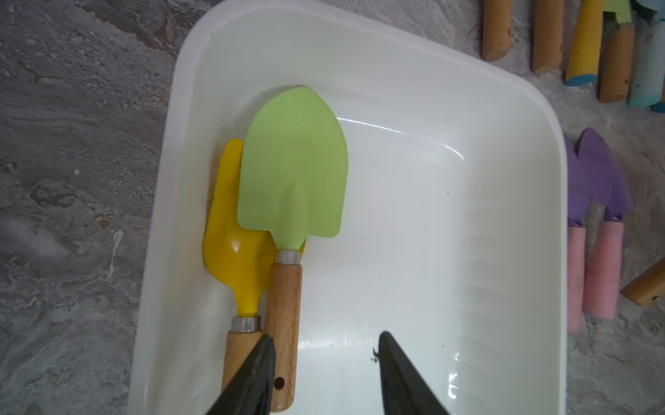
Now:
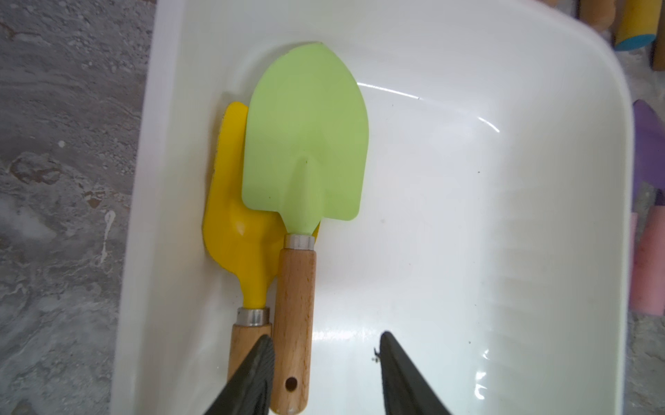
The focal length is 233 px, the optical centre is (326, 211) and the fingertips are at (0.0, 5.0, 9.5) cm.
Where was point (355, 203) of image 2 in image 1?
[337, 222]
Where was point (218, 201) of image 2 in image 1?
[216, 223]
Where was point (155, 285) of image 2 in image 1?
[167, 296]
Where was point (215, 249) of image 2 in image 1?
[213, 264]
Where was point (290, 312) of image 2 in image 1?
[278, 319]
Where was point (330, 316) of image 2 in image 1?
[315, 323]
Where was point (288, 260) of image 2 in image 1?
[277, 273]
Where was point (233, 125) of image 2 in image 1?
[231, 158]
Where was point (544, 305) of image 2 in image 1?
[504, 311]
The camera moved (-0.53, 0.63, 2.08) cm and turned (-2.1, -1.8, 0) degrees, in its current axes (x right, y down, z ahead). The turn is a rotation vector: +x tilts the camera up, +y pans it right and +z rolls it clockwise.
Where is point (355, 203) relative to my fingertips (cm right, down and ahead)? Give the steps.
Same point in image 1: (337, 222)
Lens distortion: small
With the camera's turn undone = (337, 222) rotated by (2.1, 1.8, 0) degrees = (344, 213)
Disparity in x = 344 - 355 = -11 px
Pixels from centre = 344 - 326 = 18 px
Depth = (focal length * move right - pixels from centre * move ahead) / disparity = (233 * (-0.53) - 18 * 2.08) / (-11) = (-123.49 - 37.44) / (-11) = -160.93 / (-11) = 14.6 cm
Right of the camera = (x - centre x) * depth / focal length = (355 - 326) * 14.6 / 233 = 1.8 cm
Down from the camera = (y - centre y) * depth / focal length = (203 - 211) * 14.6 / 233 = -0.5 cm
Offset = (right, down, depth) - fingertips = (1.8, -0.5, 14.6) - (0.0, 5.0, 9.5) = (1.8, -5.5, 5.1) cm
Would closing now pinch that exact spot? no
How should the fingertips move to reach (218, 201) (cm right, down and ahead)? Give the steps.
Same point in image 1: (216, 223)
Lens distortion: small, but non-square pixels can throw off triangulation
Estimated depth ~ 11.7 cm
Right of the camera = (x - centre x) * depth / focal length = (218 - 326) * 11.7 / 233 = -5.4 cm
Down from the camera = (y - centre y) * depth / focal length = (201 - 211) * 11.7 / 233 = -0.5 cm
Offset = (right, down, depth) - fingertips = (-5.4, -0.5, 11.7) - (0.0, 5.0, 9.5) = (-5.4, -5.5, 2.2) cm
Would closing now pinch that exact spot? no
